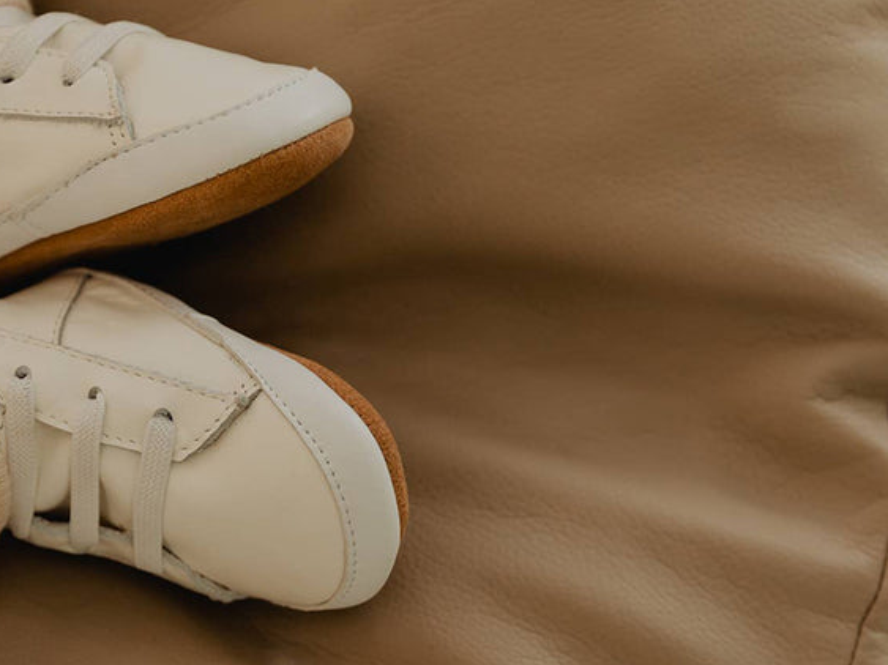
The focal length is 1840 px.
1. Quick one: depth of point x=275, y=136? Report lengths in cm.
40.9
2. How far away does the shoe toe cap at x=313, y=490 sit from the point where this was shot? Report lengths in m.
0.403
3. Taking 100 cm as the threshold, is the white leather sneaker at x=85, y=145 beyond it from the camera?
No
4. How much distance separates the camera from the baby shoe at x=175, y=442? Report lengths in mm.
414
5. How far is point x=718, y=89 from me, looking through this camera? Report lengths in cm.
42.7
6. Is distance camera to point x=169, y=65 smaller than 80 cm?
Yes
